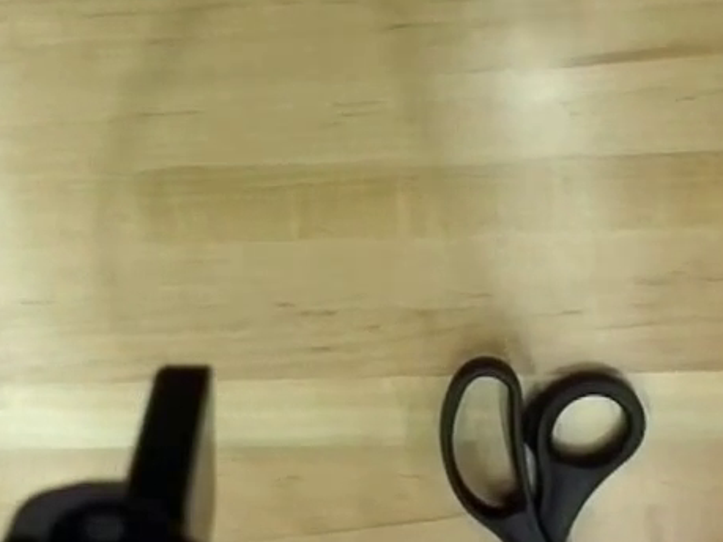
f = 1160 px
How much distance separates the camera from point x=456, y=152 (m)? 0.387 m, roughly.
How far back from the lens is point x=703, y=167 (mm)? I'd say 387 mm.
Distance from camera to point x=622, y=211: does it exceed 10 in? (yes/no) yes
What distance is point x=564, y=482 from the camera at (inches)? 16.3 in from the camera.
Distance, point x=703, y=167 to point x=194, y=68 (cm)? Roughly 17.1 cm.
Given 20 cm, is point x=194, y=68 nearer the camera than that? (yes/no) no
